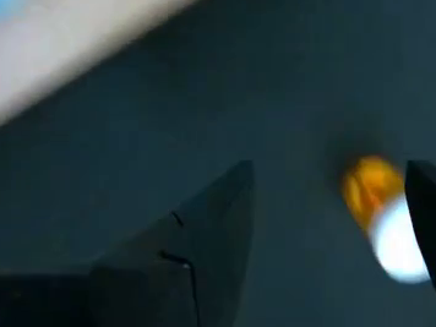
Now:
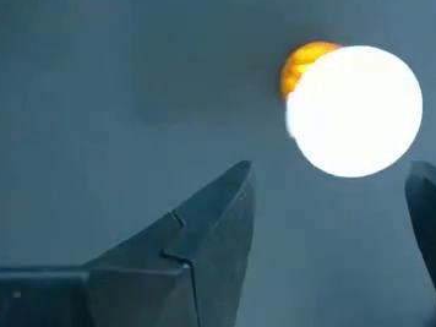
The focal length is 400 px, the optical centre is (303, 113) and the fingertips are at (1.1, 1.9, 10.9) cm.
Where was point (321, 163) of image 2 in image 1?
[394, 274]
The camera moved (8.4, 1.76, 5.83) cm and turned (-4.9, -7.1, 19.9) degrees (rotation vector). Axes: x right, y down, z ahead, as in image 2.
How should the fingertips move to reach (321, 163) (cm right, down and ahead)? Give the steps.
Match in image 1: (394, 274)
Lens distortion: small
Corrected for the turn = (394, 274) rotated by (4.9, 7.1, -19.9) degrees = (489, 193)
Disparity in x = 489 − 321 = 168 px
Pixels from centre = 489 − 303 = 186 px
Depth = (focal length × move right − pixels from centre × move ahead) / disparity = (400 × 8.4 − 186 × 5.83) / 168 = (3360 − 1084.38) / 168 = 2275.62 / 168 = 13.5 cm
Right of the camera = (x − centre x) × depth / focal length = (321 − 303) × 13.5 / 400 = 0.6 cm
Down from the camera = (y − centre y) × depth / focal length = (163 − 113) × 13.5 / 400 = 1.7 cm
From the fingertips = (right, down, depth) − fingertips = (0.6, 1.7, 13.5) − (1.1, 1.9, 10.9) = (-0.5, -0.2, 2.6) cm
Between the fingers? no
